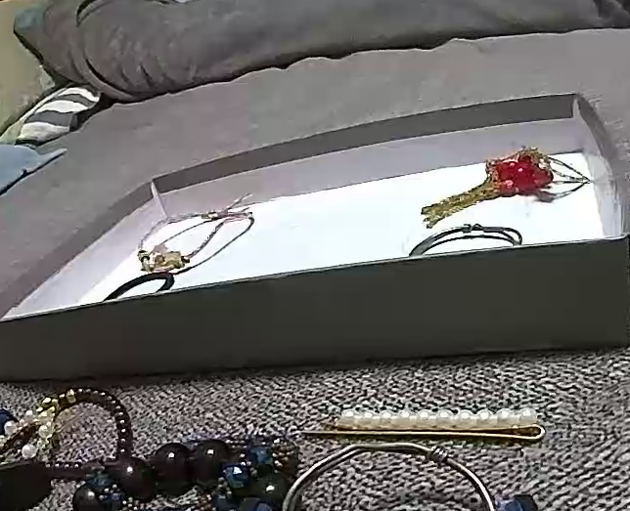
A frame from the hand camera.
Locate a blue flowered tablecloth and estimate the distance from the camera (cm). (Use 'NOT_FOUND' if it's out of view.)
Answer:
NOT_FOUND
